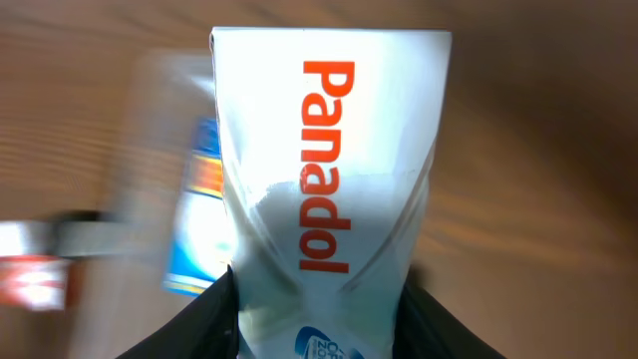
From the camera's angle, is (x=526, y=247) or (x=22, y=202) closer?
(x=526, y=247)

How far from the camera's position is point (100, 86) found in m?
0.428

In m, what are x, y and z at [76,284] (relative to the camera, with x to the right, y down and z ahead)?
(-0.276, 0.123, 0.369)

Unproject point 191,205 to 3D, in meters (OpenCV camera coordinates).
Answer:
(-0.113, 0.025, 0.294)

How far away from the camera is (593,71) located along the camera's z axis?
0.286m

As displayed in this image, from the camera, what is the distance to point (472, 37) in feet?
1.040

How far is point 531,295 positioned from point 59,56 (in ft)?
2.098

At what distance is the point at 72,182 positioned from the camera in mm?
413

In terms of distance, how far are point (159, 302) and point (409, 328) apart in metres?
0.355

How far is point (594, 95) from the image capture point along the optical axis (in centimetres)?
28.2

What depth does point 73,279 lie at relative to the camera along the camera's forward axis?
36.5 centimetres

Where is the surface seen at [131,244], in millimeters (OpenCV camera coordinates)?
(-216, 78, 376)

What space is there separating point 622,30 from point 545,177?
0.147 metres

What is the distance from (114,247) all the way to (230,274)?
329mm

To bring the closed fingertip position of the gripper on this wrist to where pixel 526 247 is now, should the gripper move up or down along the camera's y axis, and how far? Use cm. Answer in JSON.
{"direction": "down", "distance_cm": 2.5}

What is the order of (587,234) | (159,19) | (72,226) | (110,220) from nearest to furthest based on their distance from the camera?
(587,234) < (72,226) < (110,220) < (159,19)

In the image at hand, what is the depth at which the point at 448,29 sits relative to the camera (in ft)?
1.064

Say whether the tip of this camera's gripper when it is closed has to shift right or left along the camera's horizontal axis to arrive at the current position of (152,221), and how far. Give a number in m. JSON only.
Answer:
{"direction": "left", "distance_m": 0.191}

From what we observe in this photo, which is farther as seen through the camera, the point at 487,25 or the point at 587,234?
the point at 487,25

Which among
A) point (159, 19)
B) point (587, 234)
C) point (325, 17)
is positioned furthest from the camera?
point (159, 19)

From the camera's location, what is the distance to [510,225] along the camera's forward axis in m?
0.283

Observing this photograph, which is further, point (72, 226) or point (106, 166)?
point (106, 166)

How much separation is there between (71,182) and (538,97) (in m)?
0.540

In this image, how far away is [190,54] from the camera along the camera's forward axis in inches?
15.70

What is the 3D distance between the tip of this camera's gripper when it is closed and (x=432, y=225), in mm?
231

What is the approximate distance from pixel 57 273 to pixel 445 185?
0.423 meters

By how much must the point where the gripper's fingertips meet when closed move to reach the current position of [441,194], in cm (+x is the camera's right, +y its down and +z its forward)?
(11.7, -1.9, 20.6)
